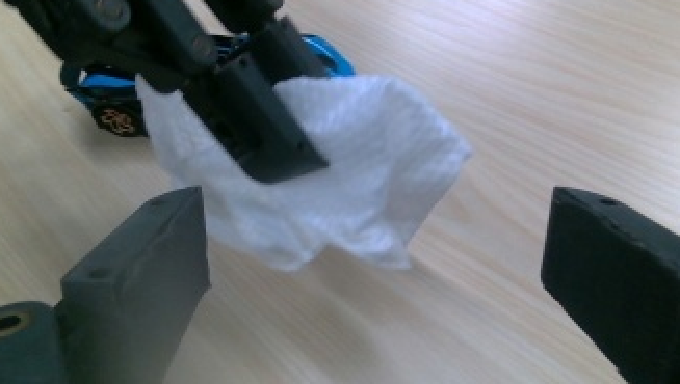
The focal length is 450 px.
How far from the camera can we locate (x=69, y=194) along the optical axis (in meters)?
0.21

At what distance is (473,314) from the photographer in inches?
6.88

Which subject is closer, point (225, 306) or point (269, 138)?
point (269, 138)

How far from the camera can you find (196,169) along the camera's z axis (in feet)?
0.49

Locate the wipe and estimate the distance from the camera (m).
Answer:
[373,167], 0.132 m

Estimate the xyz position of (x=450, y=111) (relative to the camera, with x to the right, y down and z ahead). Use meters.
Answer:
(0.060, -0.045, 0.249)

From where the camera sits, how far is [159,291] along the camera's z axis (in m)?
0.07

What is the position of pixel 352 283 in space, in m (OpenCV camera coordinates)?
(0.005, 0.037, 0.183)

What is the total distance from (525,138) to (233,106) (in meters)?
0.17

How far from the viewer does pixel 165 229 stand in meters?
0.08

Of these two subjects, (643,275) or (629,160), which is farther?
(629,160)

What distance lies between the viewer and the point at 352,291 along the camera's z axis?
0.592 ft

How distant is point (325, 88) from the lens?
4.99 inches

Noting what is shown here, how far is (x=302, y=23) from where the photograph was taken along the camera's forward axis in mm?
304

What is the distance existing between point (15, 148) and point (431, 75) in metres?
0.23

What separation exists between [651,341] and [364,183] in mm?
80

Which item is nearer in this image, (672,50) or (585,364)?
(585,364)
